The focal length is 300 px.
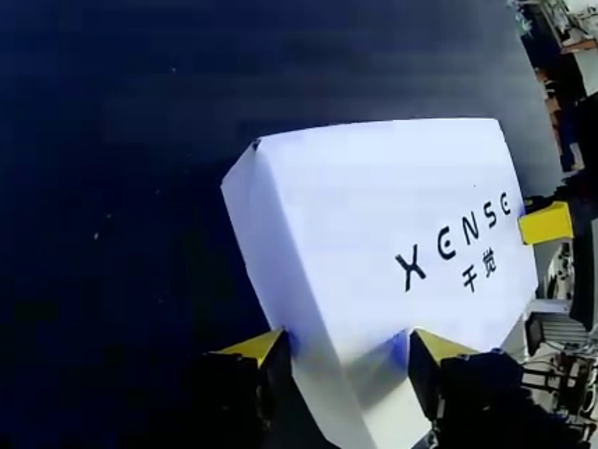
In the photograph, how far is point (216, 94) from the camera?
0.122 metres

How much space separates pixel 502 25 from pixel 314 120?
53.9 centimetres

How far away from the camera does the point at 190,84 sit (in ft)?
0.382

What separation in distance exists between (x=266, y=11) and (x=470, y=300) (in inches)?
7.88

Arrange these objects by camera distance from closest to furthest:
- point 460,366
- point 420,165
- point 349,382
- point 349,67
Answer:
point 460,366 < point 349,382 < point 420,165 < point 349,67

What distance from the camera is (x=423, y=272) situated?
0.122 m

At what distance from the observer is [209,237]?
0.117 metres

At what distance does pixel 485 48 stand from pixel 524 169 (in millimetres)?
176

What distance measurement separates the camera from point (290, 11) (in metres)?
0.144

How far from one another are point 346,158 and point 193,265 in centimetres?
7.4

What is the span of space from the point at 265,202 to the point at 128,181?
0.058 meters

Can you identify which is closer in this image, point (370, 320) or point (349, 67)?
point (370, 320)

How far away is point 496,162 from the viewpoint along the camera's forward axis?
176 millimetres

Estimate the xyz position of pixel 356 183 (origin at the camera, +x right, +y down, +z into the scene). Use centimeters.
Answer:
(2.2, -1.6, 11.1)

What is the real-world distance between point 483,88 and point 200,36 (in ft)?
0.947

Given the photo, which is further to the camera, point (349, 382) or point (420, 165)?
point (420, 165)

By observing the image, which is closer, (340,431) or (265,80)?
(340,431)

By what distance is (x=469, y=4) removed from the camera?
291 mm

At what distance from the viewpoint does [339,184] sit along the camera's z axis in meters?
0.107

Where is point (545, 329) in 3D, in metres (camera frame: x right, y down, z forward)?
(1.515, 0.686, 1.279)

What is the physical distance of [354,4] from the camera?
170mm

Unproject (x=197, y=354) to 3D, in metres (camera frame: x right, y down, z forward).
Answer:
(-0.044, 0.053, 0.108)

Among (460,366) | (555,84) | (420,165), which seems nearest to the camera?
(460,366)
